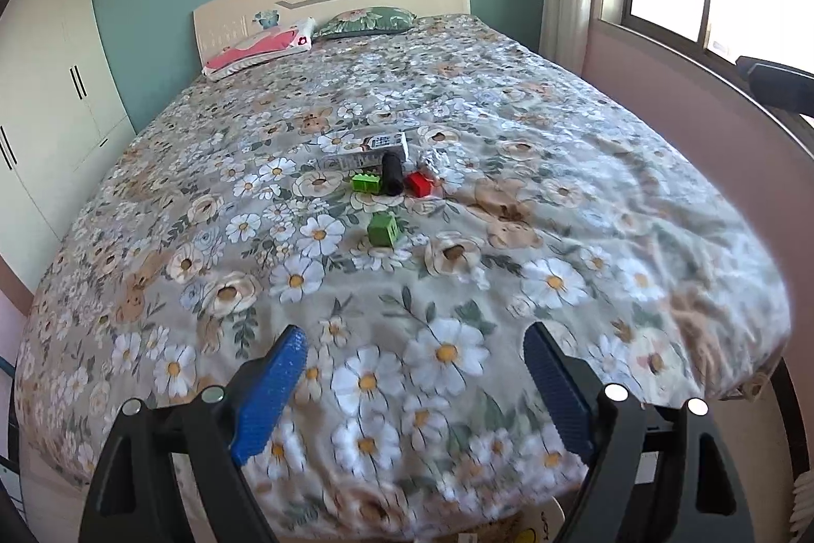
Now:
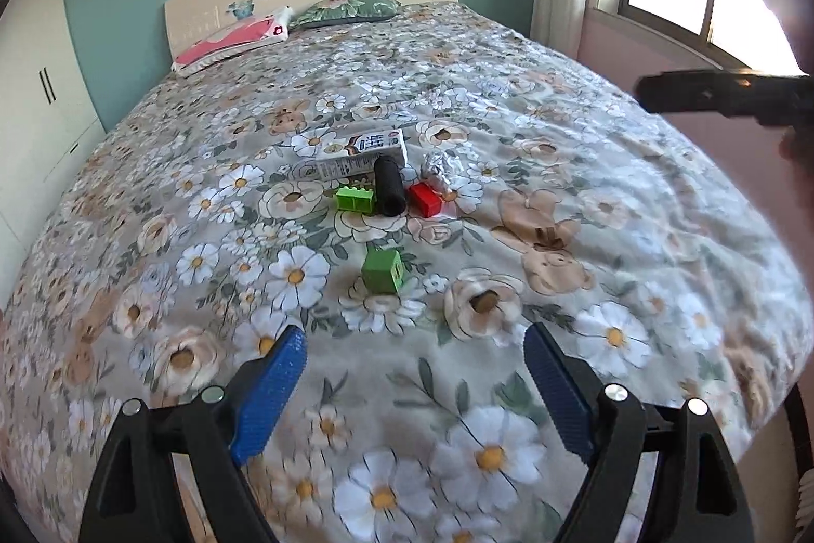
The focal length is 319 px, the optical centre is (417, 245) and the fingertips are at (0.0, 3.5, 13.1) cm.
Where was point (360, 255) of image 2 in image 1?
[367, 220]
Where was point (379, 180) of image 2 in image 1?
[385, 170]
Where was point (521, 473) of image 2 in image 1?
[468, 366]
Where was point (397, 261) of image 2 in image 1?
[393, 224]
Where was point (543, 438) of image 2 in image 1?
[487, 343]
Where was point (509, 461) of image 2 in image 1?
[459, 356]
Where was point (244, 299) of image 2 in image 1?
[280, 250]
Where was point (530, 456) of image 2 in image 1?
[476, 355]
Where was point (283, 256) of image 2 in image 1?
[311, 221]
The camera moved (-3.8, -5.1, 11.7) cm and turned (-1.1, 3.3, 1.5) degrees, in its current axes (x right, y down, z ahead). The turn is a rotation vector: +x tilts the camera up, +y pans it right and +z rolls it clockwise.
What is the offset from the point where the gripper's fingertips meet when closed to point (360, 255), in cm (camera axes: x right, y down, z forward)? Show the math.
Match in image 1: (367, 220)
Lens distortion: small
With the camera's turn undone = (367, 220) rotated by (1.1, -3.3, -1.5) degrees = (347, 215)
Disparity in y = 215 - 255 = -40 px
Pixels from centre = 215 - 245 = -30 px
Depth = (focal length * move down - pixels from centre * move ahead) / disparity = (319 * (-5.1) - (-30) * 11.7) / (-40) = (-1626.9 - (-351)) / (-40) = -1275.9 / (-40) = 31.9 cm
Right of the camera = (x - centre x) * depth / focal length = (360 - 417) * 31.9 / 319 = -5.7 cm
Down from the camera = (y - centre y) * depth / focal length = (255 - 245) * 31.9 / 319 = 1.0 cm
From the fingertips = (right, down, depth) - fingertips = (-5.7, 1.0, 31.9) - (0.0, 3.5, 13.1) = (-5.7, -2.5, 18.8) cm
Between the fingers? no
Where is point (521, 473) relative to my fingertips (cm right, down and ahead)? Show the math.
Match in image 1: (468, 366)
Lens distortion: too large to triangulate
Depth by eye: about 17.3 cm
Right of the camera: about 7.3 cm
Down from the camera: about 16.0 cm
From the fingertips = (right, down, depth) - fingertips = (7.3, 16.0, 17.3) - (0.0, 3.5, 13.1) = (7.3, 12.5, 4.2) cm
Between the fingers? no
